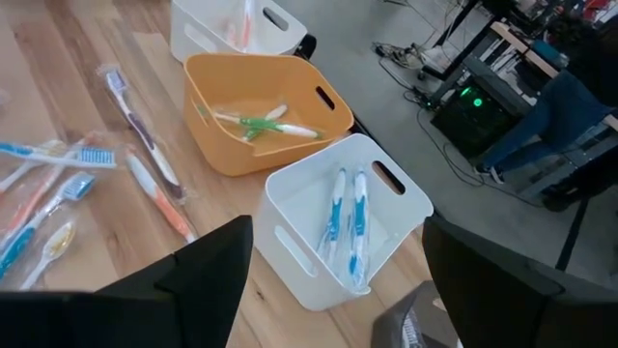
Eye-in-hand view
Question: Would the gripper still be short of the orange bin at (238,85) after advancing 200 millimeters in the direction it points?
Answer: yes

Question: Where's the orange bin at (238,85) relative to the claw, left or right?
Answer: The orange bin at (238,85)? left.

Question: from the fingertips, is the white bin at (312,184) under 200 millimeters away
Answer: no

Question: To aim straight at the orange bin at (238,85), how far up or down in the end effector's frame should the gripper travel? Give it in millimetres.
Answer: Estimate: 19 millimeters up.

